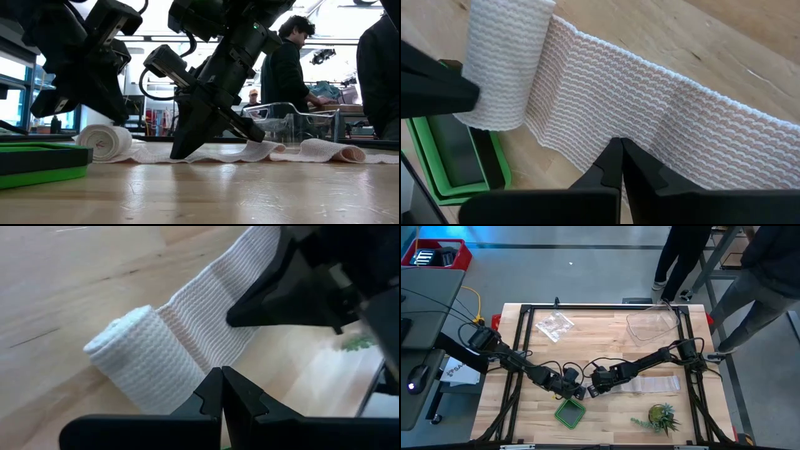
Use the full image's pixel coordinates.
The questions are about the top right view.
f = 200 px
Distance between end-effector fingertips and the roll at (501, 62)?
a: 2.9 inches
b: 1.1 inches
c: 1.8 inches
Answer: a
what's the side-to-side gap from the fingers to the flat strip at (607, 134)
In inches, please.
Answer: 0.3 inches left
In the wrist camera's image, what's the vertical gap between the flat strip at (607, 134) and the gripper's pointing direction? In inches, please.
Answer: 0.4 inches up
